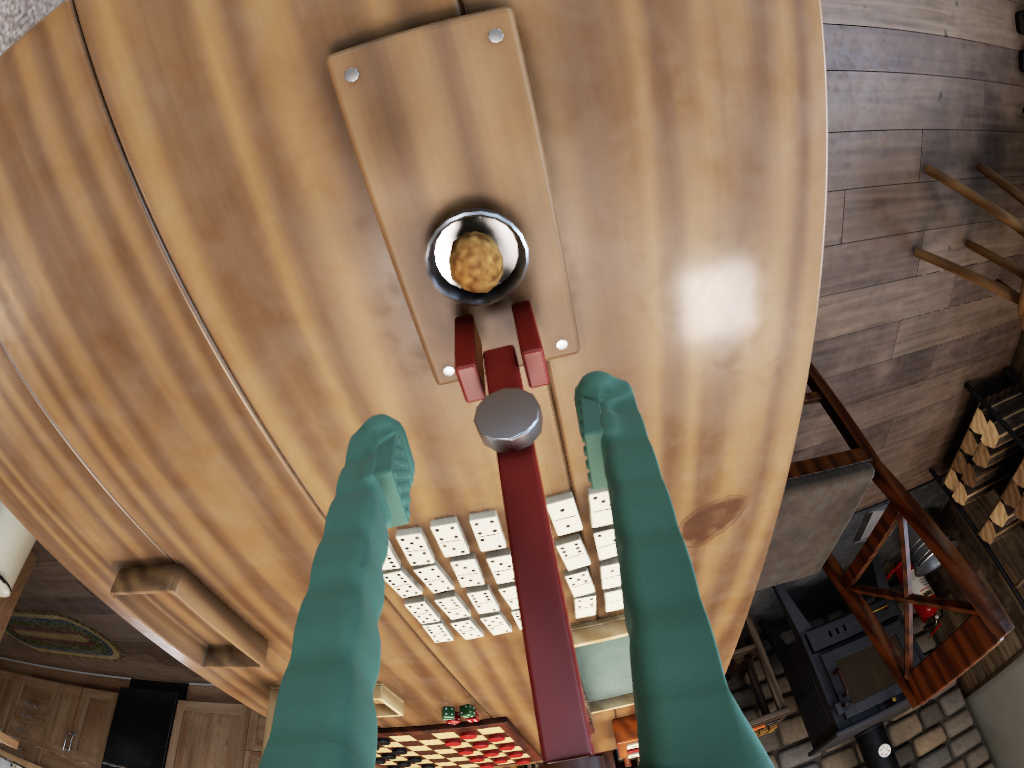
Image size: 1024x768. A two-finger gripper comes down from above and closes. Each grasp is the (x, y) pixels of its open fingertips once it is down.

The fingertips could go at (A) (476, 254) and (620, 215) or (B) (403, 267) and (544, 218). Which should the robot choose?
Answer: B

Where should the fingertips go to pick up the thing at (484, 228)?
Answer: [[408, 256], [543, 249]]

